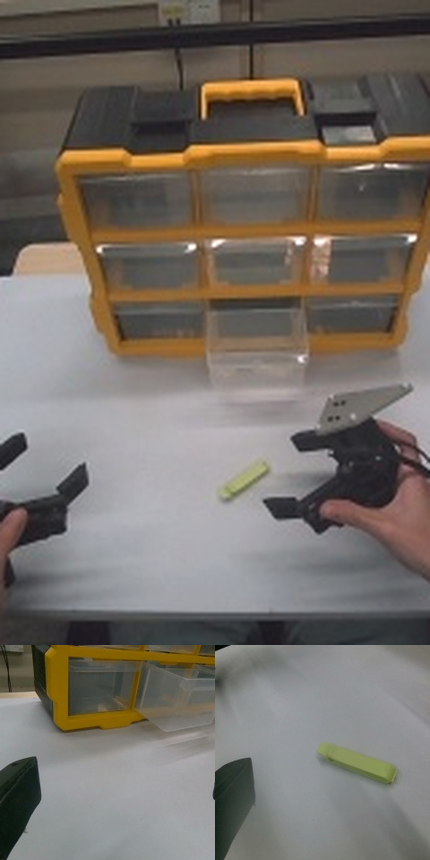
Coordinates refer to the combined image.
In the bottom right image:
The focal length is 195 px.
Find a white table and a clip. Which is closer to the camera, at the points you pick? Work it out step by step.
White table: at (284, 703), depth ≈ 24.1 cm
Clip: at (357, 763), depth ≈ 15.7 cm
Depths: 15.7 < 24.1
Closer to the camera: clip
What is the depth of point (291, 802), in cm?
16.2
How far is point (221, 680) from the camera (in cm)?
31.3
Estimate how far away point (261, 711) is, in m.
0.242
